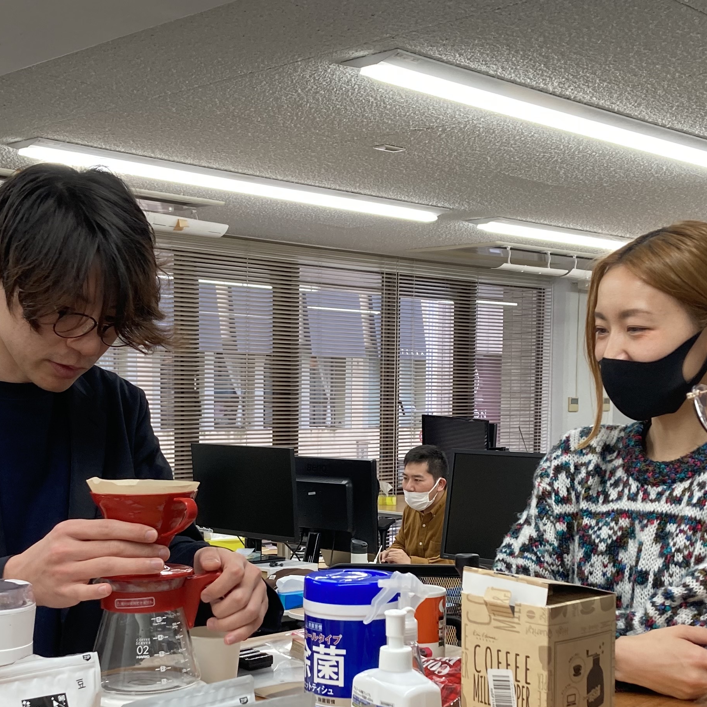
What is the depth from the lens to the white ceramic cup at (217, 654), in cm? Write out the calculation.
Edge pixels: (208, 627), (208, 683)
Physical size across the line of sight ~ 7.1 cm
Size in pixels = 683 - 627 = 56 px
Focal length ~ 1100 px
Depth = focal length * physical size / size in pixels = 1100 * 7.1 / 56 = 139.5 cm
